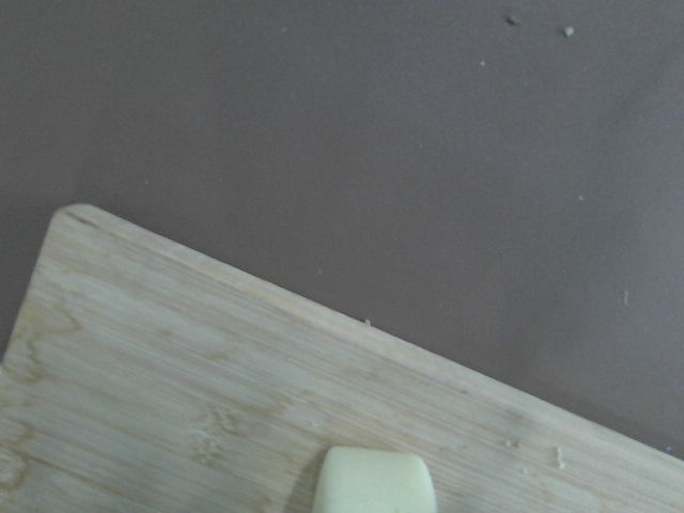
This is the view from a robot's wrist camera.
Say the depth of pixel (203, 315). Around 15.2 cm.
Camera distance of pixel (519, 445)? Around 16.2 cm.
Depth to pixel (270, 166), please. Around 16.6 cm.
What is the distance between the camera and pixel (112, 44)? Around 15.8 cm.
